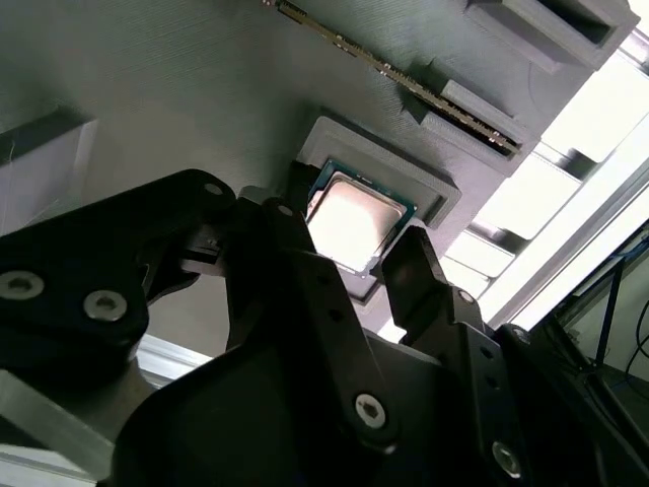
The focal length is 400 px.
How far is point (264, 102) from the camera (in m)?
0.137
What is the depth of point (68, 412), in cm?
5.7
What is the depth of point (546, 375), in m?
0.095
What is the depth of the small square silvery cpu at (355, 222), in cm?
15.2
